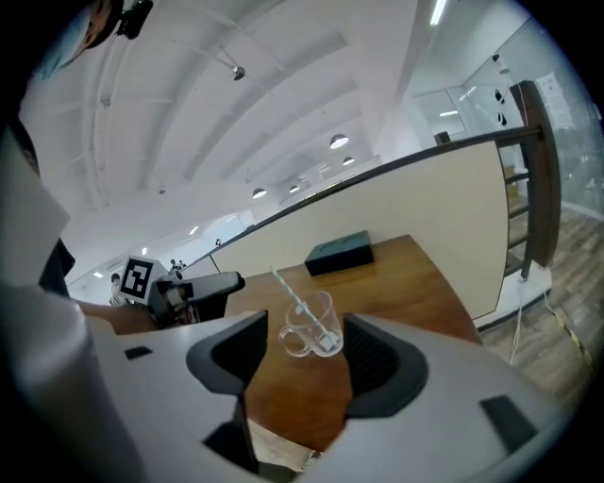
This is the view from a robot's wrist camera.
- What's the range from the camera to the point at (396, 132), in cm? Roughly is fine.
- roughly 258cm
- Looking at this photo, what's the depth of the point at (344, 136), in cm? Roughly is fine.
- roughly 306cm
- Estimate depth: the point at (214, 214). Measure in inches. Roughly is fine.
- roughly 164in
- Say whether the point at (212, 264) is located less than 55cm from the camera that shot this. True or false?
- false
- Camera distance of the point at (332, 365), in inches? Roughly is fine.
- roughly 7in
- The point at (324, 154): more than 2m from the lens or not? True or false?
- true
